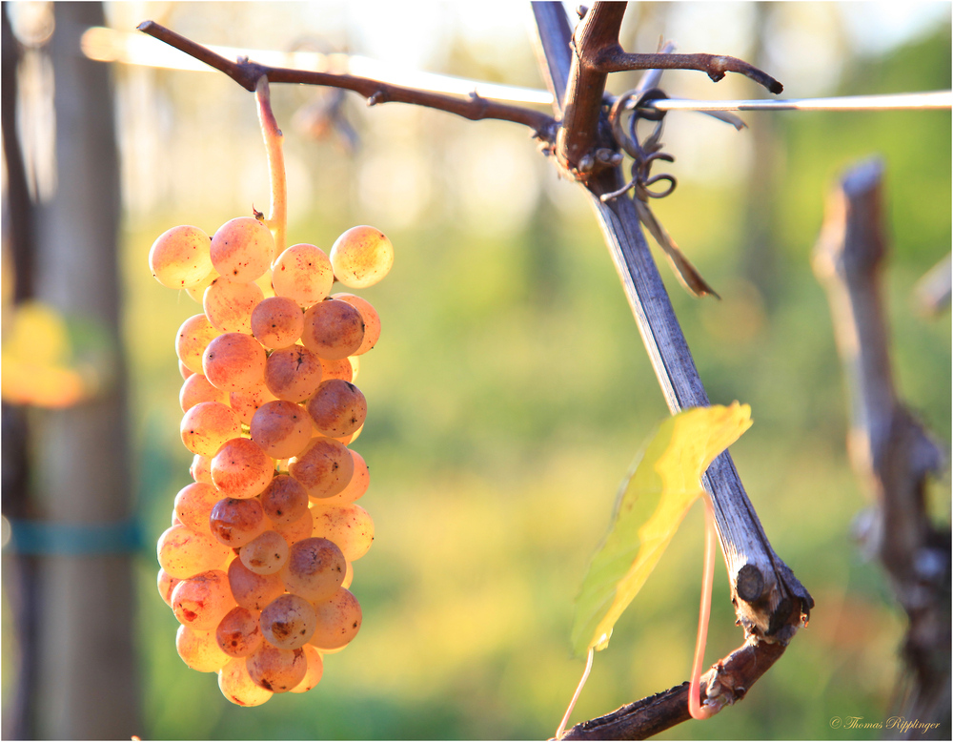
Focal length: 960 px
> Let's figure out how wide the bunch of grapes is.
4.5 cm
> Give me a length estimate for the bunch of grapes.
11.5 cm
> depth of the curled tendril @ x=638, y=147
24.1 cm
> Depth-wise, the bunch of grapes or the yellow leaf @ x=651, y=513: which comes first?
the yellow leaf
